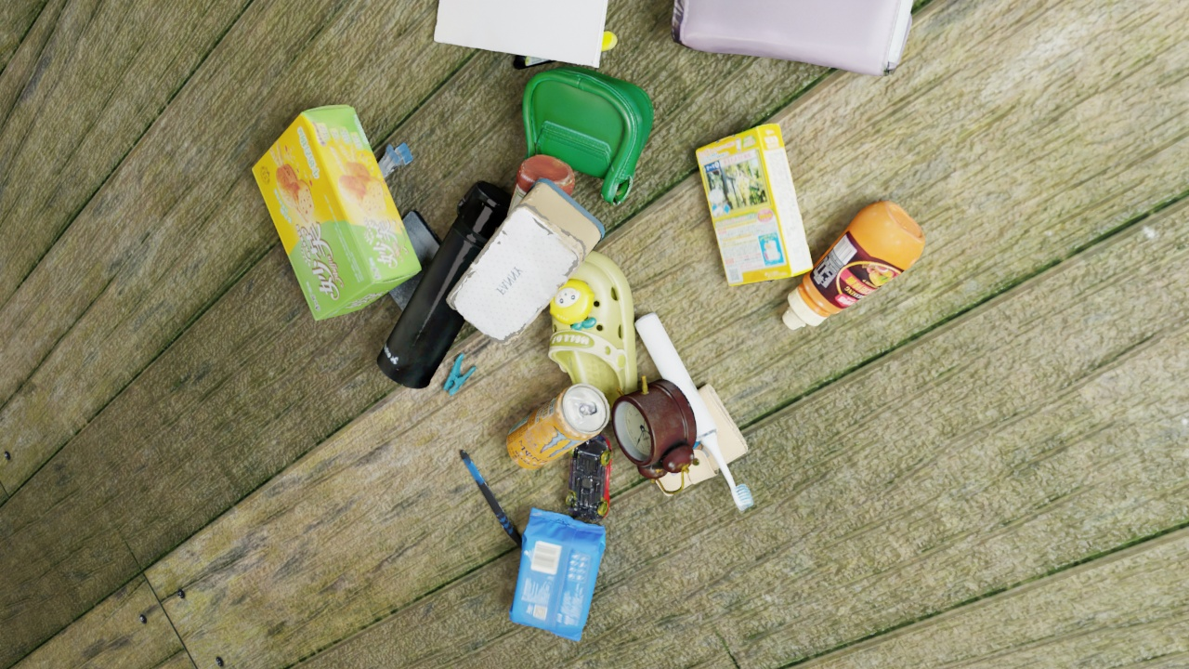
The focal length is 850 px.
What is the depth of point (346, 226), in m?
0.968
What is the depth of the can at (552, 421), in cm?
92.7
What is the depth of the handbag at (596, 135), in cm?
86.3
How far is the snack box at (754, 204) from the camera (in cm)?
80.6
